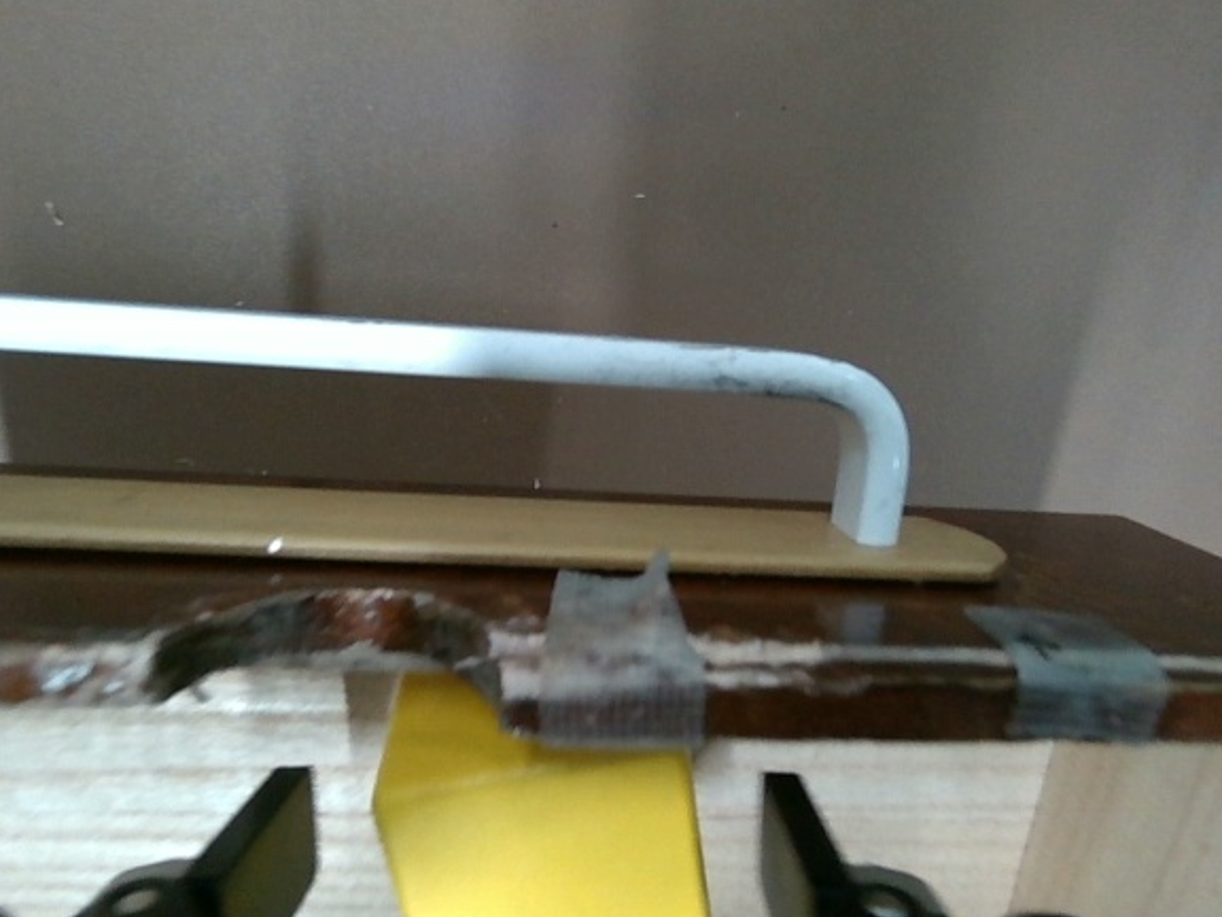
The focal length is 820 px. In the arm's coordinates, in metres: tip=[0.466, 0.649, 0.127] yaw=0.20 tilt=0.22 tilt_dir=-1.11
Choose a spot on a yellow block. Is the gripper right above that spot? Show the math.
Yellow block: at (544, 867)
Going straight down, the gripper lands at: (545, 799)
Error right in the image ≈ 0.000 m
Error up in the image ≈ 0.004 m
Image right, in the arm's axes = (cos(yaw), sin(yaw)) = (cos(0.20), sin(0.20)) = (0.980, 0.199)
Image up, in the arm's axes = (-sin(yaw), cos(yaw)) = (-0.199, 0.980)
Move = error right × image right + error up × image up = 0.000 × (0.980, 0.199) + 0.004 × (-0.199, 0.980) = (-0.001, 0.004) m
New position = tip + move = (0.466, 0.649) + (-0.001, 0.004) = (0.465, 0.653) m
Length of the move = √((-0.001)² + 0.004²) = 0.004 m
Lined up (within 0.02 m)? 0.004 < 0.02, so yes
